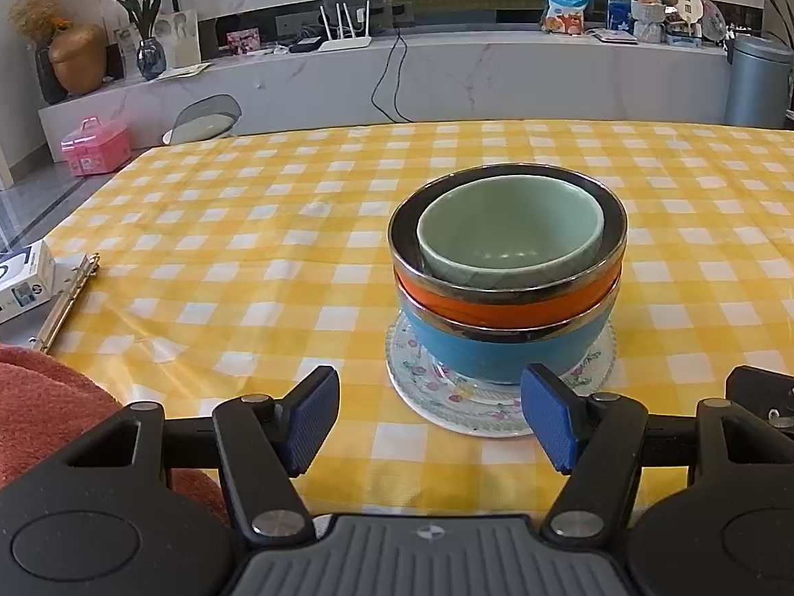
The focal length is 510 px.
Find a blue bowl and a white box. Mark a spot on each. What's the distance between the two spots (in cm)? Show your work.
Blue bowl: at (500, 360), depth ≈ 24.7 cm
White box: at (16, 283), depth ≈ 35.2 cm
Offset in the image plane ≈ 41.2 cm
Depth offset = 35.2 - 24.7 = 10.5 cm
Total distance = sqrt(offset in the image plane^2 + depth offset^2) = sqrt(41.2^2 + 10.5^2) = 42.5 cm
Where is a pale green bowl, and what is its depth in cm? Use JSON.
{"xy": [508, 231], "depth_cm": 29.0}
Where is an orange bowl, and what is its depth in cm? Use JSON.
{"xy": [561, 308], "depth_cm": 22.9}
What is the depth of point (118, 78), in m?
2.034
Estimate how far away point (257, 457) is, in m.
0.077
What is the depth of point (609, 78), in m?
1.726
